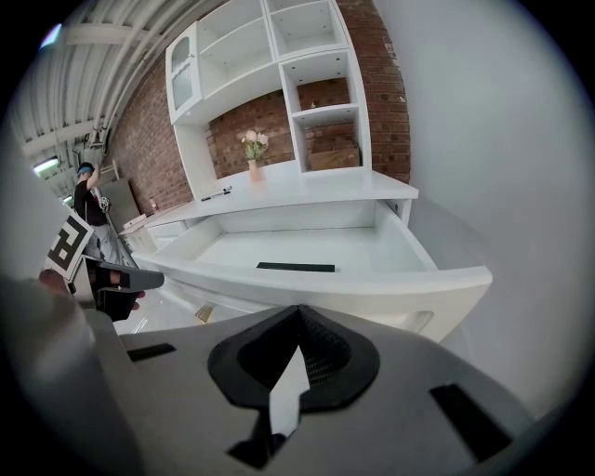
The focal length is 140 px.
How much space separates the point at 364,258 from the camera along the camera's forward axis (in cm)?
24.6

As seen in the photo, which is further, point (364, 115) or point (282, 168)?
point (282, 168)

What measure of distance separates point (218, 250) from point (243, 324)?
1.232ft

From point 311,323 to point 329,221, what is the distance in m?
0.32

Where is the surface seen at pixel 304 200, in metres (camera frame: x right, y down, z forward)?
(0.009, -0.065, 0.253)

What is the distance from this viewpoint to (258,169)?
809 millimetres

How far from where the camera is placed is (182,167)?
1.01 meters

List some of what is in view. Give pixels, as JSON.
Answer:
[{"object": "white desk drawer", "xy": [372, 279]}]

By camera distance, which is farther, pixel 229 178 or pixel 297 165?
pixel 229 178

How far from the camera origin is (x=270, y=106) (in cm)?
66.1

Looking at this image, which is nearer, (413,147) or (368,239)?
(368,239)

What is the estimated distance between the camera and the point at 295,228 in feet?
1.34

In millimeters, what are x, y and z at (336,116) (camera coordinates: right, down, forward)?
(160, -520, 494)

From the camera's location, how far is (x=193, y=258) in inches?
14.56

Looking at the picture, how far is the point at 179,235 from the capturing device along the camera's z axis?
0.35 m

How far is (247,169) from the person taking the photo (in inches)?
35.73

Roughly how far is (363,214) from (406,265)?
0.21m

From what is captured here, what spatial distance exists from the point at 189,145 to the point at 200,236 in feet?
2.37
